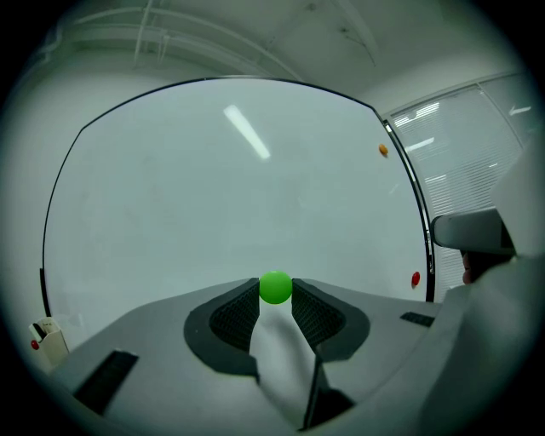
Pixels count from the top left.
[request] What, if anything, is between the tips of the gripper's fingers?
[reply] A round green object
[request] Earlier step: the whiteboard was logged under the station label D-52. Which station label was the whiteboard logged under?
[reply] D-52
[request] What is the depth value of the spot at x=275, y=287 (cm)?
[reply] From the viewpoint of this photo, the spot at x=275, y=287 is 9.8 cm away.
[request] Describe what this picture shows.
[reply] A wide-angle view from a gripper shows a round green object between its two dark-padded fingers, facing a large whiteboard with small orange and red pieces near its right edge.
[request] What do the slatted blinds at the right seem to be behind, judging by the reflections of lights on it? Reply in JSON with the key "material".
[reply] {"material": "glass"}
